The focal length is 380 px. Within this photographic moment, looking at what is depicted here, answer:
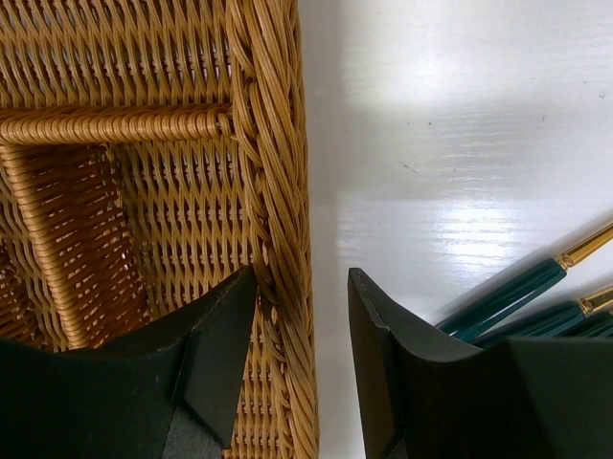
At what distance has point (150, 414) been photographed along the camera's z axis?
59 mm

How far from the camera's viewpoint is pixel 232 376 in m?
0.11

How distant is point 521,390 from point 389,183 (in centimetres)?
14.9

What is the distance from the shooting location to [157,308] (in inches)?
8.51

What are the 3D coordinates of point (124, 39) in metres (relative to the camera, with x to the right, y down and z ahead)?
(-0.081, -0.080, 0.158)

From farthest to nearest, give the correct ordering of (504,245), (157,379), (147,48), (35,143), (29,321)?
(29,321) > (504,245) > (147,48) > (35,143) > (157,379)

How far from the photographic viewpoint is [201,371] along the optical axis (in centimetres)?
8.2

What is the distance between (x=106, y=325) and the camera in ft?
0.60

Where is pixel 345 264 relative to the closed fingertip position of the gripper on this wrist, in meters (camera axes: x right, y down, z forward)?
(0.022, 0.001, 0.047)

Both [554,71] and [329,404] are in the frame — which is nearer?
[554,71]

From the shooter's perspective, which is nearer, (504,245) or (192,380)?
(192,380)

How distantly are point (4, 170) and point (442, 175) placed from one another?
220 millimetres

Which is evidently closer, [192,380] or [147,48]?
[192,380]

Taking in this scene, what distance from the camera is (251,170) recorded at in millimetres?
120

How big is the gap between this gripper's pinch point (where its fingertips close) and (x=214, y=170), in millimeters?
70

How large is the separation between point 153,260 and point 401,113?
14.9 cm

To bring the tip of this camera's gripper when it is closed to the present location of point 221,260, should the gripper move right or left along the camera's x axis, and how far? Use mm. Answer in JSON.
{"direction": "left", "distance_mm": 44}

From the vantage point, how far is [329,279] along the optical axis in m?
0.20

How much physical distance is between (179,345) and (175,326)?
1.4 centimetres

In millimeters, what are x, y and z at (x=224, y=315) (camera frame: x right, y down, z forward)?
(-25, 24, 102)

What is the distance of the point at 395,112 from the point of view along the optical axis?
162 millimetres

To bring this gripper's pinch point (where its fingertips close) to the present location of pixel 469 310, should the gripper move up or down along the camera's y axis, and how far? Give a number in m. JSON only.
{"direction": "down", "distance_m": 0.024}

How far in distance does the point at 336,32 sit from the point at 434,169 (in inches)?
2.83

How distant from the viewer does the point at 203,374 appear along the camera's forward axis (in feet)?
0.28

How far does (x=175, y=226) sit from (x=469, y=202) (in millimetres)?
145

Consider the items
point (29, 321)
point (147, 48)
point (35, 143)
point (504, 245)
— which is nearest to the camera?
point (35, 143)

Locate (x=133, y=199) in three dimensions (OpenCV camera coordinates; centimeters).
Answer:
(-9.3, -1.4, 19.1)
